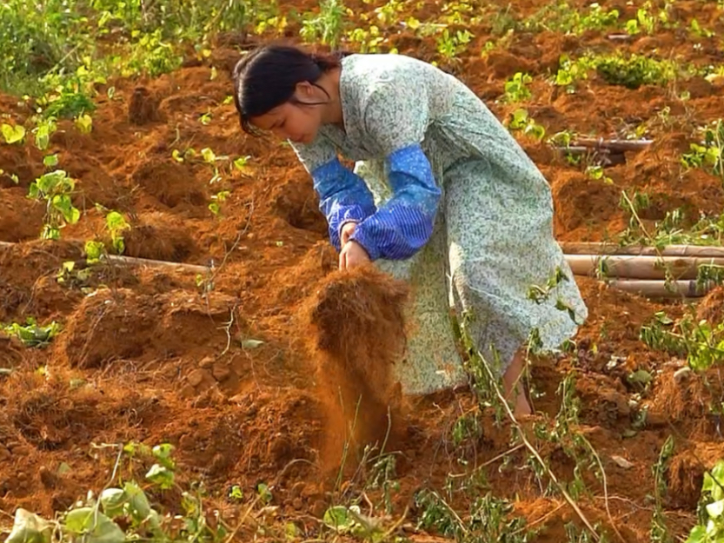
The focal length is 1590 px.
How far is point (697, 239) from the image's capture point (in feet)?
18.0

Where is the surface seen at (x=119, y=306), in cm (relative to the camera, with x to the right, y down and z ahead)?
(-73, 10, 479)

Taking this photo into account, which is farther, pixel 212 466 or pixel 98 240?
pixel 98 240

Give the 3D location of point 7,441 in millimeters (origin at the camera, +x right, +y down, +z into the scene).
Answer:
(-903, 434, 4057)

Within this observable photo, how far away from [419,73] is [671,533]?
1.31 meters

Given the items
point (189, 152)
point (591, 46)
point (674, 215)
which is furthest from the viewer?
point (591, 46)

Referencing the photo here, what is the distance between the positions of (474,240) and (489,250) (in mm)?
48

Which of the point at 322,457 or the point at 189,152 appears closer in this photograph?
the point at 322,457

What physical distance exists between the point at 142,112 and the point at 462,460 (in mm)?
4051

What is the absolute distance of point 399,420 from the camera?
13.8 ft

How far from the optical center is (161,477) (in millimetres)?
2667

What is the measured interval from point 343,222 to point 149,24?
5.50 meters

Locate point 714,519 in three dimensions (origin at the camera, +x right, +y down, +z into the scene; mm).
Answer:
(597, 420, 2698)

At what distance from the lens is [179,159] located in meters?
6.65

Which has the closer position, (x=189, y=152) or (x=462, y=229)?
(x=462, y=229)

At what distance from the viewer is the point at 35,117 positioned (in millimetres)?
7230

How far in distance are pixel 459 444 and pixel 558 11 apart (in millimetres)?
5927

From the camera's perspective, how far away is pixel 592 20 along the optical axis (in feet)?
30.9

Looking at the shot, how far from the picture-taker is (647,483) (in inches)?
157

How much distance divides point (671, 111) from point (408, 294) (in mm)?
3654

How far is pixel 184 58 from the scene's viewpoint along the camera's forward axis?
878 centimetres

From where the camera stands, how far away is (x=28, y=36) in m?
8.72

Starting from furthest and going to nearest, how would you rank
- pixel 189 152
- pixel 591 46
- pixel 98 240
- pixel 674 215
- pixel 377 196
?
pixel 591 46 → pixel 189 152 → pixel 98 240 → pixel 377 196 → pixel 674 215
